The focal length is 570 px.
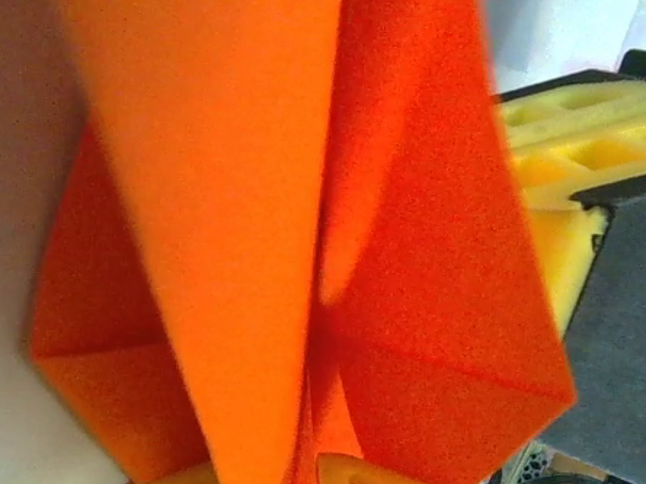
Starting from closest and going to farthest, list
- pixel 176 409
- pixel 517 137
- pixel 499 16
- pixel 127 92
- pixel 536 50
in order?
1. pixel 127 92
2. pixel 176 409
3. pixel 517 137
4. pixel 499 16
5. pixel 536 50

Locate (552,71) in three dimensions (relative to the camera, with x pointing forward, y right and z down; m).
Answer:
(0.198, 0.075, -0.056)

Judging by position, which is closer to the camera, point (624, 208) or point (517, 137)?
point (624, 208)

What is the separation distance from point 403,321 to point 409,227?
13mm

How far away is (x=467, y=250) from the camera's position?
74mm

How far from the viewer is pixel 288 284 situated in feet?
0.22

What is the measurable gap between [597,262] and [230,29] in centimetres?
5.1

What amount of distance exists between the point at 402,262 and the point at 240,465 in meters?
0.03

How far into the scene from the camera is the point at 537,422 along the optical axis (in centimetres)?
7.7

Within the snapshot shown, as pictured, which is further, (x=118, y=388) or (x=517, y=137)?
(x=517, y=137)

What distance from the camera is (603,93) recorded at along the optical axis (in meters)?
0.11

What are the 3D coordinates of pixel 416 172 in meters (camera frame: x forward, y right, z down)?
(0.074, 0.012, -0.009)

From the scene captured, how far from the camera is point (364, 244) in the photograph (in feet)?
0.26

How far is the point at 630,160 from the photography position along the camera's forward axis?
0.08 metres

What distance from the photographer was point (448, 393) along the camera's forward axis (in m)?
0.08

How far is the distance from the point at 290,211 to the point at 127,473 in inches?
1.58

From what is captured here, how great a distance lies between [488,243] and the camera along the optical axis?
0.242ft

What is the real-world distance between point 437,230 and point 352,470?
0.04m

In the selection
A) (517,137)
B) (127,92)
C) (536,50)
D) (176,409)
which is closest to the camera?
(127,92)

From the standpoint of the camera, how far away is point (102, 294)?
6.1cm

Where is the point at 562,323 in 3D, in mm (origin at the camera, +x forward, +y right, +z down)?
(76, 31, 11)

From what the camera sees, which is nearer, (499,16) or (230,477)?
(230,477)
